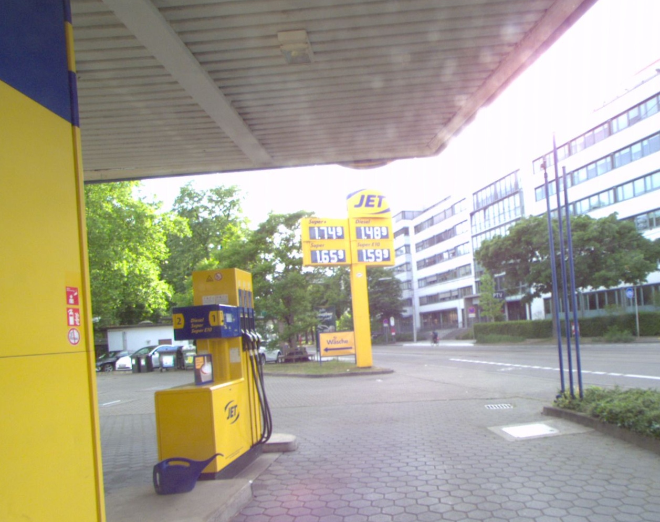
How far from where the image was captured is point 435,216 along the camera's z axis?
76543mm

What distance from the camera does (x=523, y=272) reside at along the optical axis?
1326 inches

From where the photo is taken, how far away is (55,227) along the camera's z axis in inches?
115

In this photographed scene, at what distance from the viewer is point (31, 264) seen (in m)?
2.70

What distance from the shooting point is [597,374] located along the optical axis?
46.3ft

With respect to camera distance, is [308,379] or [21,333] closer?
[21,333]

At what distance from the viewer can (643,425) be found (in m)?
5.27

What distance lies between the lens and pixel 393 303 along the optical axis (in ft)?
212

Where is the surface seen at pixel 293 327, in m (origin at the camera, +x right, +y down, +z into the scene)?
(-1.67, 3.45, 24.45)

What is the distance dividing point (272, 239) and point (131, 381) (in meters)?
10.5

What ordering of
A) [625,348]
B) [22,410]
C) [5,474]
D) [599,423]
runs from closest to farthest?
[5,474] → [22,410] → [599,423] → [625,348]

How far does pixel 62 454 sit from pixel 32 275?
95 cm

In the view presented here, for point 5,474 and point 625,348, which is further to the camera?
point 625,348

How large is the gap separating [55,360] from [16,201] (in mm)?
824

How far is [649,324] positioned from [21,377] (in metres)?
35.1

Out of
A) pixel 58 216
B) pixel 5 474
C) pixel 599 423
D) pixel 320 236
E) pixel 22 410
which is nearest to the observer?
pixel 5 474

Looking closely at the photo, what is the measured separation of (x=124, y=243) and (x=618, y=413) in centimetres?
3750

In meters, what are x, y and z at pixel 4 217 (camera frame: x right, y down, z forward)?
(-1.51, -0.18, 2.57)

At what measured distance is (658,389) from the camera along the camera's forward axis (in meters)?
10.6

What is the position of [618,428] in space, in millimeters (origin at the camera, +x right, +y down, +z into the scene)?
(3805, 2171, 5575)

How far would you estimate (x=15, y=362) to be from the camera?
2500 mm

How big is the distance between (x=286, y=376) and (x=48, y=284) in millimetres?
18071

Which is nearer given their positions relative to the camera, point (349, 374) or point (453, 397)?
point (453, 397)
